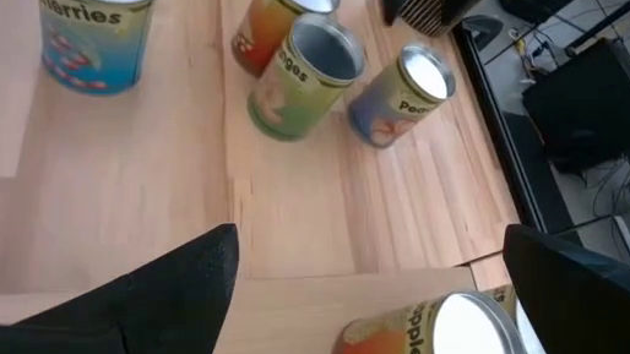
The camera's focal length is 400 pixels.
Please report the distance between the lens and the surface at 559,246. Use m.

0.084 m

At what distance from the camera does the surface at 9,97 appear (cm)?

28.5 cm

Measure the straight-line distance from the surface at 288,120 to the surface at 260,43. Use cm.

7.9 cm

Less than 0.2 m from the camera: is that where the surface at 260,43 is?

no

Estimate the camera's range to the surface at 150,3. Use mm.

261 mm

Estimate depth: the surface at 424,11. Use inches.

22.0 in

